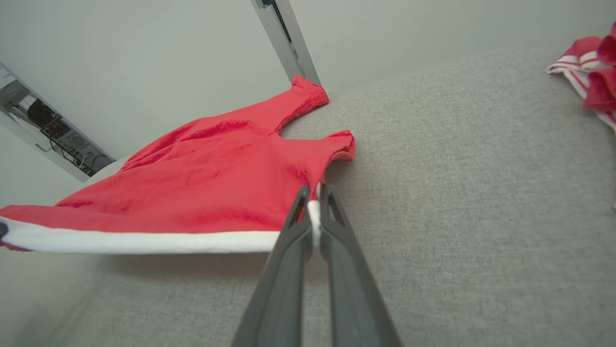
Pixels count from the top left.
Input: Depth of the garment at (201, 183) from the viewer? Report lengths in inches. A rough figure will do. Digits only.
Output: 9
Input: Compute the depth of the spot at (405, 129) in camera coordinates. Report lengths in inches. A rough figure will do. Digits only.
Output: 8
Input: Compute the depth of the spot at (351, 73) in camera coordinates. Report lengths in inches. A rough figure will do. Digits only.
Output: 23
Input: Now find how far the spot at (351, 73) is from the garment at (201, 183). Report lengths in inches. A rough figure will do. Digits only.
Output: 19
